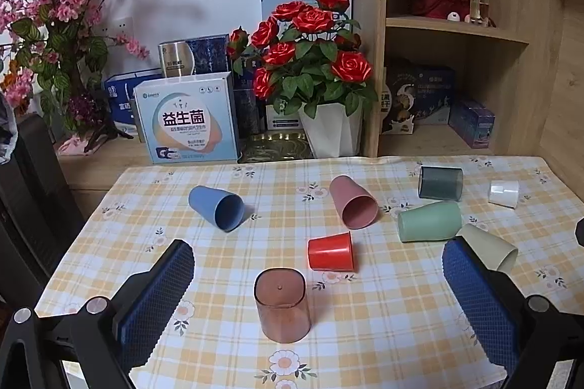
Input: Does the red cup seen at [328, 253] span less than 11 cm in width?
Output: Yes.
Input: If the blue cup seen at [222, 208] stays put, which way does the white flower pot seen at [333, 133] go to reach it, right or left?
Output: Left.
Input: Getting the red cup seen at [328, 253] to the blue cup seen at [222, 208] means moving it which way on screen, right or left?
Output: Left.
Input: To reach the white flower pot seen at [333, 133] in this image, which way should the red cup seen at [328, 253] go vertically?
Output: Up.
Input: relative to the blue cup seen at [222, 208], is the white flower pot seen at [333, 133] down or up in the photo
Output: Up.
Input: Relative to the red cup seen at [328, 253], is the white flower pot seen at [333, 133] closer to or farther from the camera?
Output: Farther.
